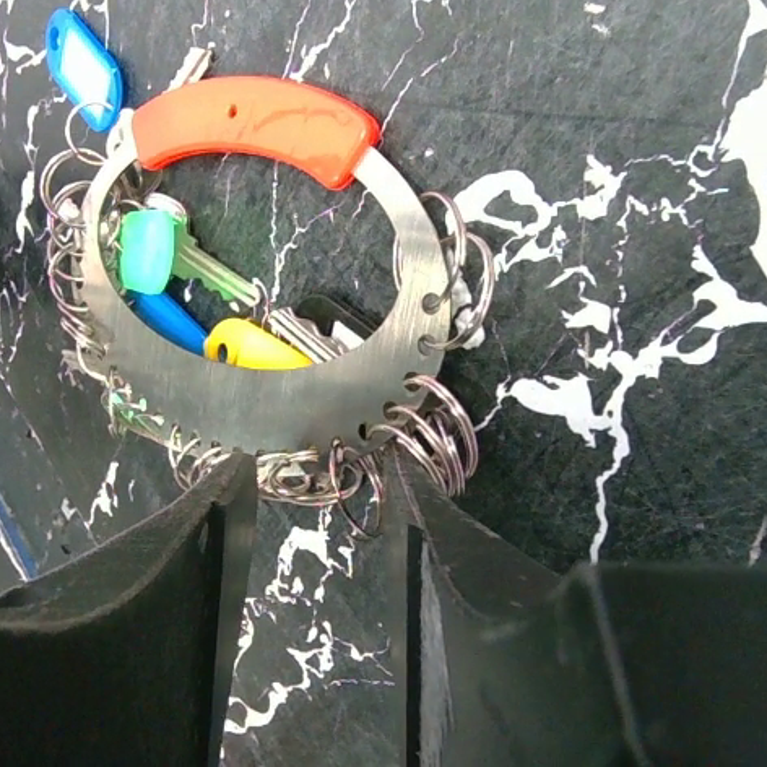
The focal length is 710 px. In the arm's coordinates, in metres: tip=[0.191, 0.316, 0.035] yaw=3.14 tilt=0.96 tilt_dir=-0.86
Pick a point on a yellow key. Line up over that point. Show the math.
Yellow key: pixel (242, 345)
Spot straight below the gripper: (345, 457)
Offset right in the image ≈ -0.035 m
Offset up in the image ≈ 0.021 m
Image right, in the arm's axes = (cos(yaw), sin(yaw)) = (cos(3.14), sin(3.14)) = (-1.000, 0.002)
Image up, in the arm's axes = (-sin(yaw), cos(yaw)) = (-0.002, -1.000)
Move = offset right * image right + offset up * image up = -0.035 * (-1.000, 0.002) + 0.021 * (-0.002, -1.000) = (0.035, -0.021) m
Target = tip + move = (0.191, 0.316) + (0.035, -0.021) = (0.226, 0.295) m
Distance to move = sqrt(0.035^2 + (-0.021)^2) = 0.041 m
Lined up before the move (within 0.02 m)? 0.041 >= 0.02, so no
